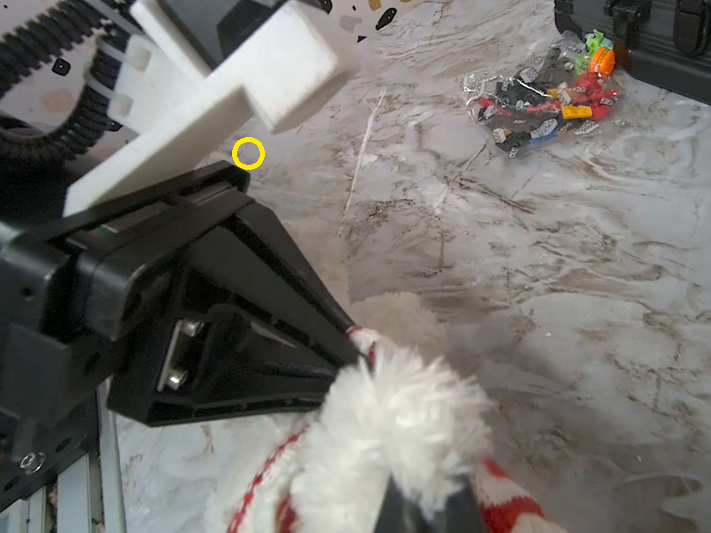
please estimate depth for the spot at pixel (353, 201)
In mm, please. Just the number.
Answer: 410
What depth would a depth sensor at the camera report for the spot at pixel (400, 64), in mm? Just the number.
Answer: 539
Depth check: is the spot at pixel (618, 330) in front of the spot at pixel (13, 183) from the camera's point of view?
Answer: Nope.
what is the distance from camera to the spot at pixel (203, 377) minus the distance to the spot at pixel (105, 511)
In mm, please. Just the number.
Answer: -153
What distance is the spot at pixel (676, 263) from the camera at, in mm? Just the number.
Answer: 247
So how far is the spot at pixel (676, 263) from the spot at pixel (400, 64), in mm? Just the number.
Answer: 408
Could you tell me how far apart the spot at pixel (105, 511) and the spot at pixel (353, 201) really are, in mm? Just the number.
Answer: 266
